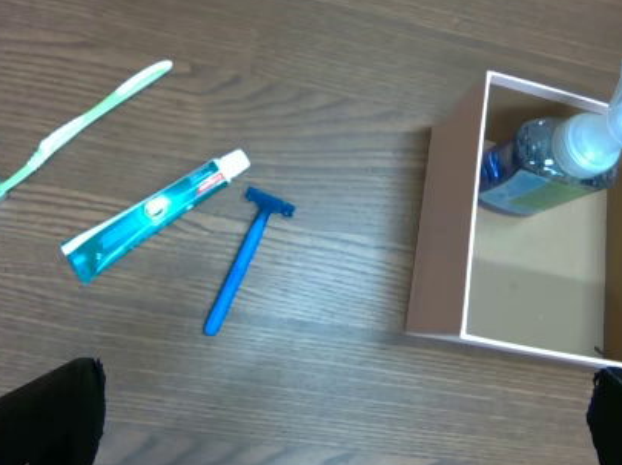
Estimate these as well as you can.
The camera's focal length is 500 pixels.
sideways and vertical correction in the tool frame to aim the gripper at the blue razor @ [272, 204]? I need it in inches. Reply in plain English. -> The in-plane displacement from the gripper axis to the blue razor @ [272, 204] amounts to 2.4 inches to the left and 3.8 inches down.
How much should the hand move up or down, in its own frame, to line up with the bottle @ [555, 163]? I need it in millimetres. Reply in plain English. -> The up/down offset of the bottle @ [555, 163] from the tool axis, in the gripper's frame, is 50 millimetres down.
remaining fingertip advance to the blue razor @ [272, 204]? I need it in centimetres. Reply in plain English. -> The blue razor @ [272, 204] lies ahead of the gripper tips, along the gripper axis, by 28.0 centimetres.
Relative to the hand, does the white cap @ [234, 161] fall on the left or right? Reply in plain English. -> Aligning the TCP with the white cap @ [234, 161] requires a shift to the left.
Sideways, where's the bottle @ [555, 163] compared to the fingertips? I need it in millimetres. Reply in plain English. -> The off-center distance of the bottle @ [555, 163] from the gripper centerline is 140 millimetres to the right.
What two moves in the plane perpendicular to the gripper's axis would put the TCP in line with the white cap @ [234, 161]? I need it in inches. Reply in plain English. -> The in-plane displacement from the gripper axis to the white cap @ [234, 161] amounts to 3.5 inches to the left and 2.5 inches down.
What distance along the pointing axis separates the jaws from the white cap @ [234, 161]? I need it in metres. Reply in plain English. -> To be level with the white cap @ [234, 161], the gripper must still advance 0.286 metres.
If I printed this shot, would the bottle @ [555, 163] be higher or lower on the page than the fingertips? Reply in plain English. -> In the shot, the bottle @ [555, 163] appears higher than the fingertips.
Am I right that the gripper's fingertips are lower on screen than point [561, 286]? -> Yes.
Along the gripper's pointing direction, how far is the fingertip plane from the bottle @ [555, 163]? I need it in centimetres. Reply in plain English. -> The remaining forward travel before the fingers are even with the bottle @ [555, 163] is 24.9 centimetres.
